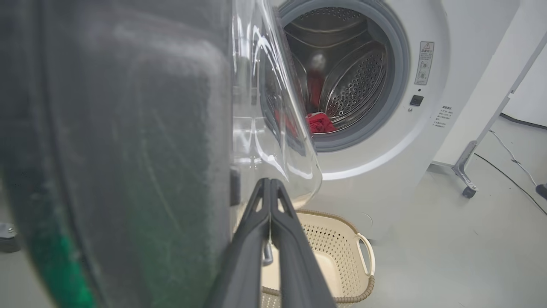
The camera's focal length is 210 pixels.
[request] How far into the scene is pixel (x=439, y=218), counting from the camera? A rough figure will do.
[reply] 79 centimeters
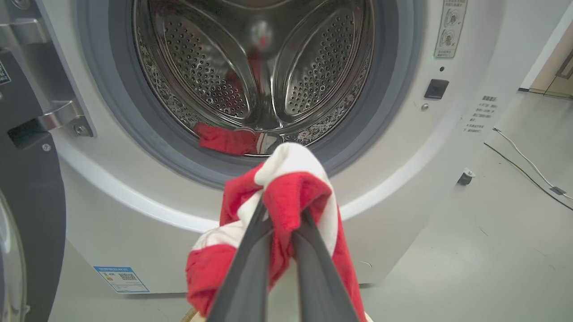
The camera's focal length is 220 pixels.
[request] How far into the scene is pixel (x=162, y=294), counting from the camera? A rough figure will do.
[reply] 43 centimeters
